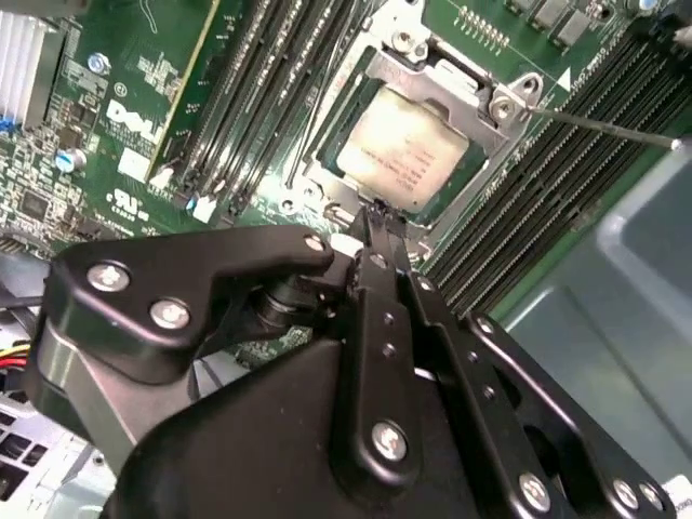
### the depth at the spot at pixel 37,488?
7.7 inches

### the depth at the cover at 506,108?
6.4 inches

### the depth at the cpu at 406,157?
6.8 inches

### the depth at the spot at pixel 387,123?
6.6 inches

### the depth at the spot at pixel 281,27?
6.2 inches

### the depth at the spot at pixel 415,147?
6.7 inches

